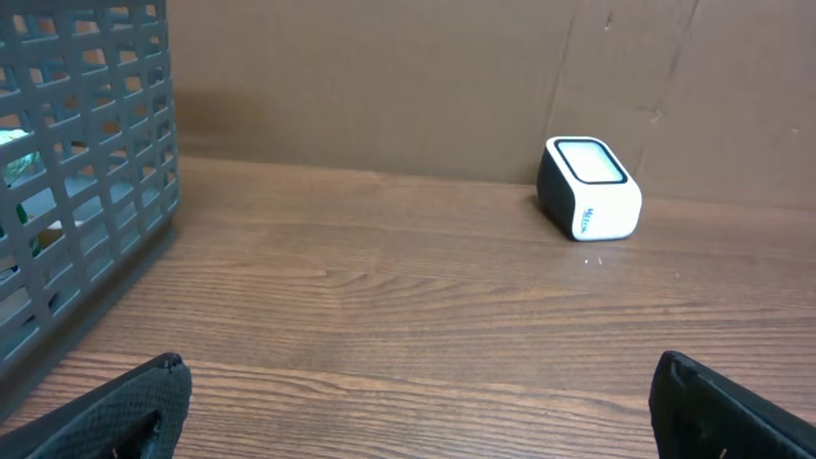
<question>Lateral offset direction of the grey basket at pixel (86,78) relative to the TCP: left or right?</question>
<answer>left</answer>
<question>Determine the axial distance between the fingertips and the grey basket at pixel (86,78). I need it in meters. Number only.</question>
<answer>0.201</answer>
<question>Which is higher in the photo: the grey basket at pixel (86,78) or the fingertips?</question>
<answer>the grey basket at pixel (86,78)</answer>
